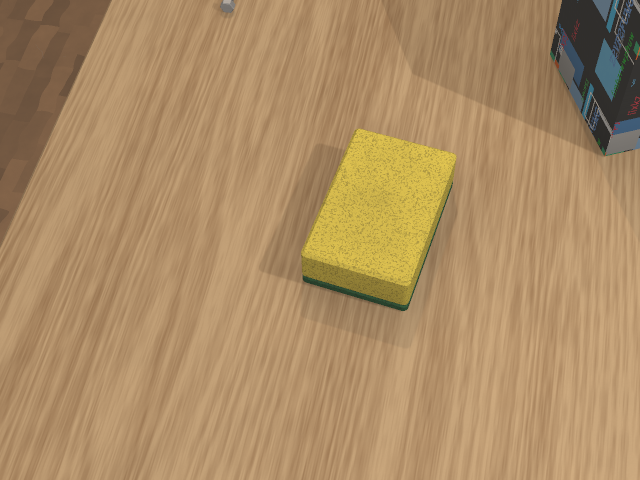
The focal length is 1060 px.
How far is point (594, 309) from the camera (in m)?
0.631
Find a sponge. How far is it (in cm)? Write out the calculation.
Pixel: (378, 219)
Endpoints: (349, 294), (405, 140)
Apparent size = sqrt((405 - 349)^2 + (294 - 140)^2) = 164 px
Actual size ≈ 10.6 cm
Distance = focal length * actual size / apparent size = 1060 * 10.6 / 164 = 68.5 cm
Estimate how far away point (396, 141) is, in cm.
66.6
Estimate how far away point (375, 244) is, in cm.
62.2
